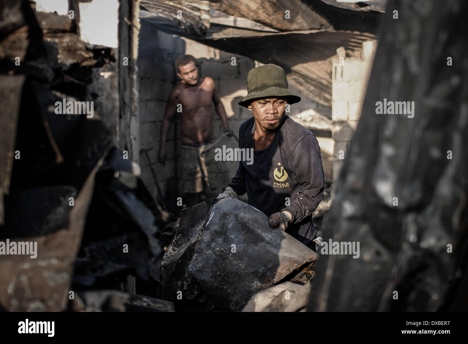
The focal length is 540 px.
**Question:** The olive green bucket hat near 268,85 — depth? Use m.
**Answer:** 2.65

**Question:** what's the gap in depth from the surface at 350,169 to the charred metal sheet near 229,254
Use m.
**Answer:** 0.60

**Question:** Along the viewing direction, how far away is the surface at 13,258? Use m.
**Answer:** 1.97

